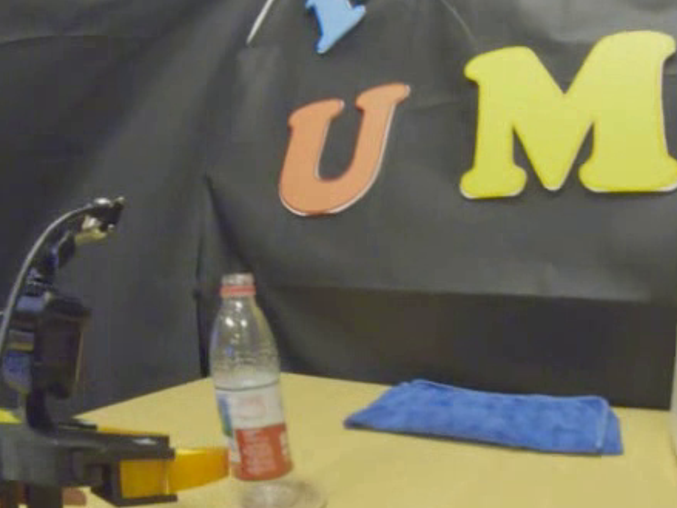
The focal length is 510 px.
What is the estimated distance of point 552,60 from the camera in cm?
71.2

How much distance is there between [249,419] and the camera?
0.384m

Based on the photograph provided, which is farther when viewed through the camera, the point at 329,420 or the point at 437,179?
the point at 437,179

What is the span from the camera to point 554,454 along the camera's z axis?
1.529 feet

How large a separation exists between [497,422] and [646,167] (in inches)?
17.74

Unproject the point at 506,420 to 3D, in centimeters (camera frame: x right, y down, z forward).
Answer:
(20.5, 23.8, 55.6)

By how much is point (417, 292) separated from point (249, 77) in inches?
37.04

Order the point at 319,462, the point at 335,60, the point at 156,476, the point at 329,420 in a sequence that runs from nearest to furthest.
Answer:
the point at 156,476
the point at 319,462
the point at 329,420
the point at 335,60

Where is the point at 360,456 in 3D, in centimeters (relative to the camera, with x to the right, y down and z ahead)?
(1.2, 25.7, 52.4)

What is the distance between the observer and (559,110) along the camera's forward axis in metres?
0.691

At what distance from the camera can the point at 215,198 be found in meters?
1.264

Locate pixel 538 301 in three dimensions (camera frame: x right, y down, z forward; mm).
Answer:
(294, 78, 674)

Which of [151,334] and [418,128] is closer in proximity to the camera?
[418,128]

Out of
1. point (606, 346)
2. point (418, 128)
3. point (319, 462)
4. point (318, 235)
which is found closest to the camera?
point (319, 462)

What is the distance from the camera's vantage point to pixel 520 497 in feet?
1.223

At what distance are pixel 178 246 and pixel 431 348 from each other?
2.552 feet

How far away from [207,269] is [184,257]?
0.257 ft

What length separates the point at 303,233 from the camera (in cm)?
104.4

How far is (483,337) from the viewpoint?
2.414ft

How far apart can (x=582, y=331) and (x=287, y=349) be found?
0.647 meters

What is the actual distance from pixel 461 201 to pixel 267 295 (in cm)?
52.0

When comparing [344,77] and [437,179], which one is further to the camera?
[344,77]

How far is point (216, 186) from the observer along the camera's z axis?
126.3cm
